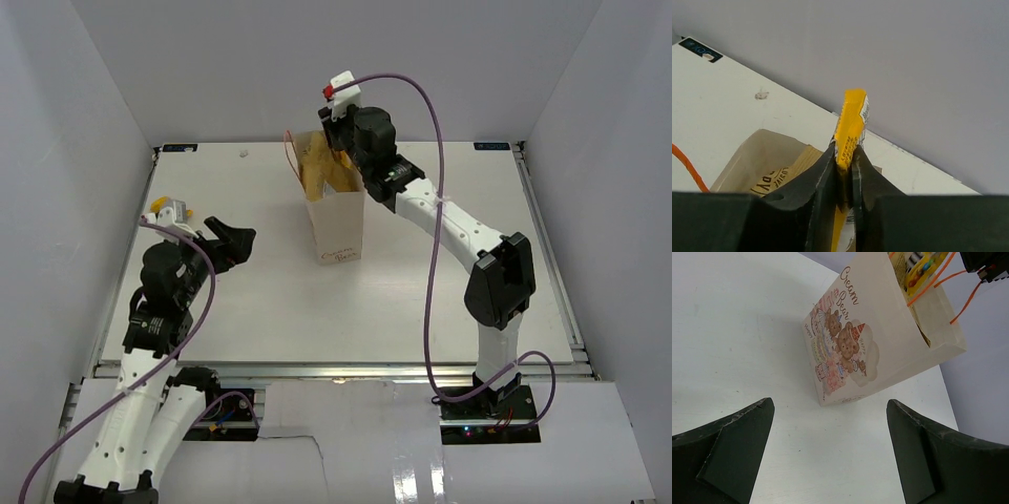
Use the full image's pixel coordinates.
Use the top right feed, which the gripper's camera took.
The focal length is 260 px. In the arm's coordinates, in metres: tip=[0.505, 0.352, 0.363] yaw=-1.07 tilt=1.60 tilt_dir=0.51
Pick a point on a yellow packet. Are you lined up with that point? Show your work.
Yellow packet: pixel (851, 121)
Going straight down, the gripper lands at: (845, 151)
Error right in the picture ≈ -0.001 m
Error up in the picture ≈ -0.002 m
Picture right, in the arm's axes = (cos(yaw), sin(yaw)) = (cos(-1.07), sin(-1.07)) = (0.480, -0.877)
Picture up, in the arm's axes = (-sin(yaw), cos(yaw)) = (0.877, 0.480)
Move = error right × picture right + error up × picture up = -0.001 × (0.480, -0.877) + (-0.002) × (0.877, 0.480) = (-0.002, 0.000) m
Target = tip + move = (0.505, 0.352) + (-0.002, 0.000) = (0.503, 0.352) m
Length of the move = √((-0.002)² + 0.000²) = 0.002 m
Lined up (within 0.02 m)? 0.002 < 0.02, so yes
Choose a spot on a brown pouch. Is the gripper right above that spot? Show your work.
Brown pouch: pixel (780, 171)
Going straight down, the gripper lands at: (845, 151)
Error right in the picture ≈ -0.046 m
Error up in the picture ≈ 0.026 m (as if seen from straight overhead; perspective puts the point's pixel below the landing spot)
Picture right, in the arm's axes = (cos(yaw), sin(yaw)) = (cos(-1.07), sin(-1.07)) = (0.480, -0.877)
Picture up, in the arm's axes = (-sin(yaw), cos(yaw)) = (0.877, 0.480)
Move = error right × picture right + error up × picture up = -0.046 × (0.480, -0.877) + 0.026 × (0.877, 0.480) = (0.001, 0.053) m
Target = tip + move = (0.505, 0.352) + (0.001, 0.053) = (0.506, 0.405) m
Length of the move = √(0.001² + 0.053²) = 0.053 m
Lined up (within 0.02 m)? 0.053 ≥ 0.02, so no
